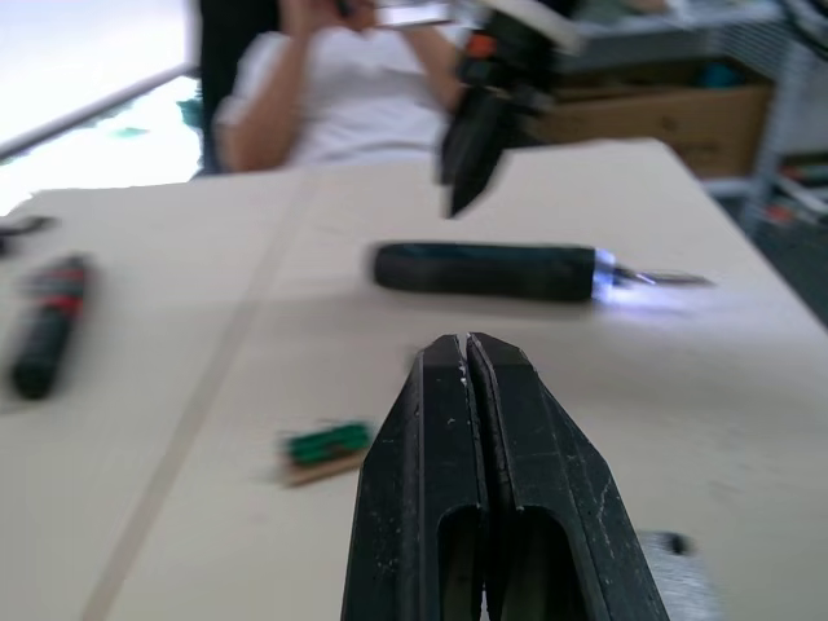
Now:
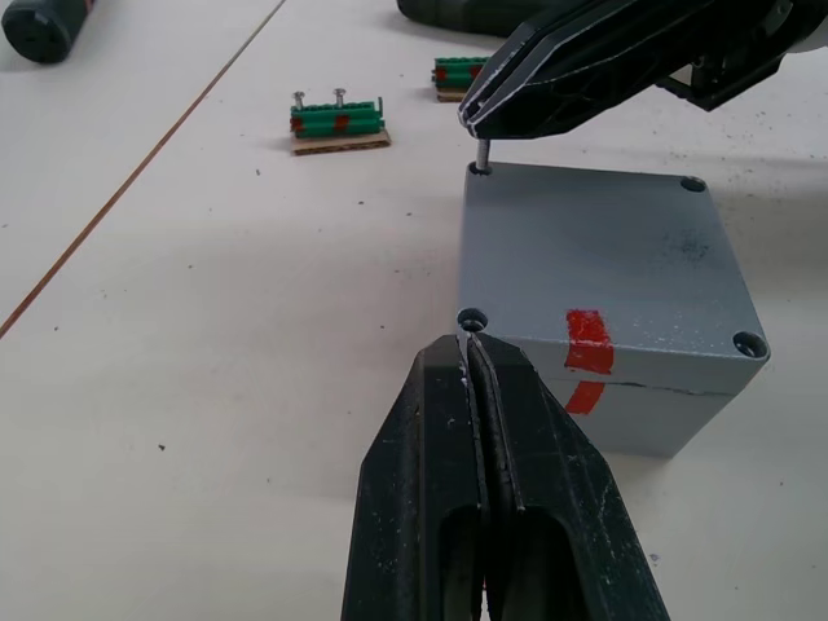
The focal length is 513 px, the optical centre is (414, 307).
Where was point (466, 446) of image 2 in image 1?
on the gripper
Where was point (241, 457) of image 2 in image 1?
out of view
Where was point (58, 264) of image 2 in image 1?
out of view
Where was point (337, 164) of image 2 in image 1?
[336, 493]
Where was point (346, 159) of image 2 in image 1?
[344, 483]
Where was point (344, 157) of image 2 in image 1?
[342, 480]
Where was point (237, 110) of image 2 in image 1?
[229, 430]
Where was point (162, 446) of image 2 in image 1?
out of view
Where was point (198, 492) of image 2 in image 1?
out of view
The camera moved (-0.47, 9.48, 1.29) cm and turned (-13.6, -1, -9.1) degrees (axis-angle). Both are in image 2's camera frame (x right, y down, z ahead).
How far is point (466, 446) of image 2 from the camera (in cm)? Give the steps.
Same point in image 1: it moves with the camera, so can't triangulate
Estimated depth: about 6.4 cm
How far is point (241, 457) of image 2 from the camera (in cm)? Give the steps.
Same point in image 1: out of view, so can't triangulate
Estimated depth: about 16.2 cm
